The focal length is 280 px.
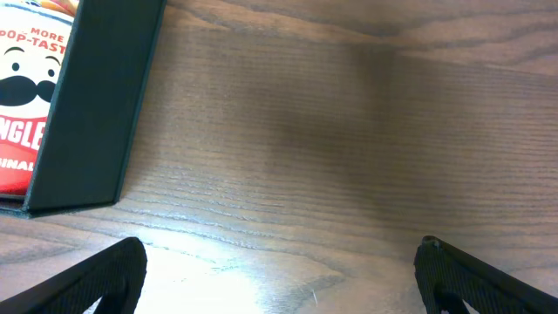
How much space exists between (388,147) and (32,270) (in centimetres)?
27.8

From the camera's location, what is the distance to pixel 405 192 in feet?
0.721

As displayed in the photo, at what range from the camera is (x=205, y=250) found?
208 millimetres

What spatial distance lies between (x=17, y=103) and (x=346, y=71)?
21.1 centimetres

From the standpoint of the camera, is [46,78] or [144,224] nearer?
[46,78]

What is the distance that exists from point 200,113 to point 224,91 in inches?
1.00

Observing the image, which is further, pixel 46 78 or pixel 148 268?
pixel 148 268

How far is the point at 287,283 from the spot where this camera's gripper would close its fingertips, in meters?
0.129

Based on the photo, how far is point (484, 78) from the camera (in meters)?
0.233

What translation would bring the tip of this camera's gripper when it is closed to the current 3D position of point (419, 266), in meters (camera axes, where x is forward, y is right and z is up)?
(-0.003, 0.047, -0.001)

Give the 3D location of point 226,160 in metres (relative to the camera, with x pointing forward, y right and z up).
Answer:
(0.215, -0.038, -0.004)

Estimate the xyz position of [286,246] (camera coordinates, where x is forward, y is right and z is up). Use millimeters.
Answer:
(211, 8, -68)

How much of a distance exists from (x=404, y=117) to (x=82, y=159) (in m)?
0.227

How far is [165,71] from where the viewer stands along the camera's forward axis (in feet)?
0.722

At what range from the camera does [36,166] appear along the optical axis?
0.132 metres

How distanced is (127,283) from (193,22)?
0.203 meters

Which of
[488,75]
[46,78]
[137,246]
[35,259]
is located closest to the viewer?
[137,246]

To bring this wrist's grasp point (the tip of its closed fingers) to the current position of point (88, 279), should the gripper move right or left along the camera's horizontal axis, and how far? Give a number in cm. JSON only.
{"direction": "left", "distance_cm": 4.6}

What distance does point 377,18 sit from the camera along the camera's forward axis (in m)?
0.234

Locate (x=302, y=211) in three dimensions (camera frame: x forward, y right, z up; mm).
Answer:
(215, 19, -42)

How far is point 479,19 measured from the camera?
0.239m

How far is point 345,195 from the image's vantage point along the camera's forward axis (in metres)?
0.217

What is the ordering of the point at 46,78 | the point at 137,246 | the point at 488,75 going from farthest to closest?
the point at 488,75 > the point at 46,78 > the point at 137,246

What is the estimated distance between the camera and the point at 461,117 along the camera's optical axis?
0.229m

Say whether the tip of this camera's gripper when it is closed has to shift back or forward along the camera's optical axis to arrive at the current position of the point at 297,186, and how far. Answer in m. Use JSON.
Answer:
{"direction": "forward", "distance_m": 0.122}

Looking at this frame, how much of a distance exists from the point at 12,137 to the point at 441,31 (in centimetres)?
30.3
